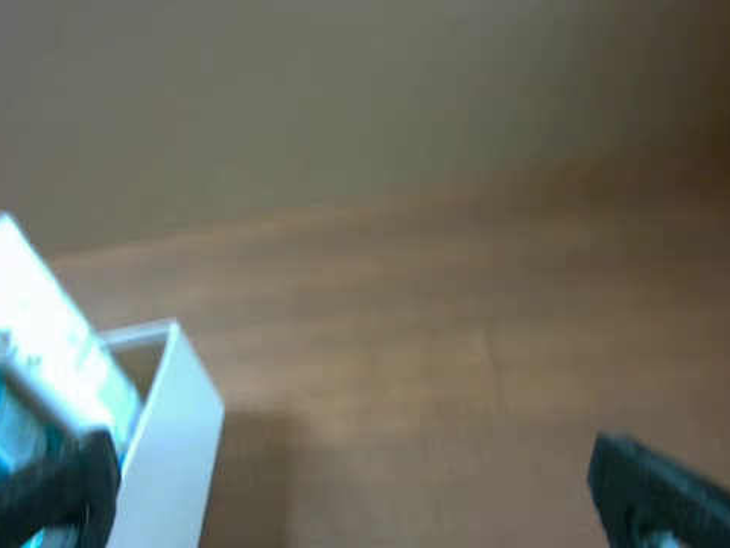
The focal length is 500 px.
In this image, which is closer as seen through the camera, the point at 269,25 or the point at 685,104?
the point at 269,25

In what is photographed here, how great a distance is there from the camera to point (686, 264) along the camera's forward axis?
0.451 m

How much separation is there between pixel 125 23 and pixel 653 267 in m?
0.603

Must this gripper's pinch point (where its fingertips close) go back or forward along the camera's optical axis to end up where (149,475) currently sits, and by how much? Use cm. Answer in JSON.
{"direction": "forward", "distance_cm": 19.5}

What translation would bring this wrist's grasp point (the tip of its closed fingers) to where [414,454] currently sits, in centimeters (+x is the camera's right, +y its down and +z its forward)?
(3.6, 9.6, 26.1)

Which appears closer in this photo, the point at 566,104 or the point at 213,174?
the point at 566,104

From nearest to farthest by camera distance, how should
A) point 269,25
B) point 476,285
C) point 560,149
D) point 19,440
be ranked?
point 19,440 < point 476,285 < point 269,25 < point 560,149

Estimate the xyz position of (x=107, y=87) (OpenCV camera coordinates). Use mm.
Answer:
(-306, -222, 582)

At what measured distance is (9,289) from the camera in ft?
0.950

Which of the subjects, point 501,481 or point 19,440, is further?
point 19,440

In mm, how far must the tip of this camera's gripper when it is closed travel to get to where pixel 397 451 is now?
283

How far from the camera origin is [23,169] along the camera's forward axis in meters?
0.647

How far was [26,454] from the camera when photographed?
35.3 centimetres

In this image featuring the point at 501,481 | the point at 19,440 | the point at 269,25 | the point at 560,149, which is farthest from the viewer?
the point at 560,149

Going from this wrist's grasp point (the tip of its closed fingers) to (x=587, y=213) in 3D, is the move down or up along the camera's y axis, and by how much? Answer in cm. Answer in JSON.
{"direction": "up", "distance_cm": 10.1}

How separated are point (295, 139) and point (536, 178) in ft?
1.018

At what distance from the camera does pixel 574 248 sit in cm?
50.2

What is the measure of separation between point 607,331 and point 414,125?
34.5cm

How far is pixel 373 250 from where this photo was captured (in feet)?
1.882

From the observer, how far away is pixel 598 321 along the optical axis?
0.419 metres

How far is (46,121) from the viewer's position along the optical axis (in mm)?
606

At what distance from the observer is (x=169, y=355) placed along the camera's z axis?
0.342m

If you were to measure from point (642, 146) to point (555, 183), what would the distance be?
0.454 ft

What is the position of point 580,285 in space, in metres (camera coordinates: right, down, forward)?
(0.201, 0.011, 0.458)

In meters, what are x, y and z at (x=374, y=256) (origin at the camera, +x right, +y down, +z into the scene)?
(0.012, -0.020, 0.564)

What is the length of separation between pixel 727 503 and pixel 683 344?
0.376m

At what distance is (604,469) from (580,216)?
0.502 metres
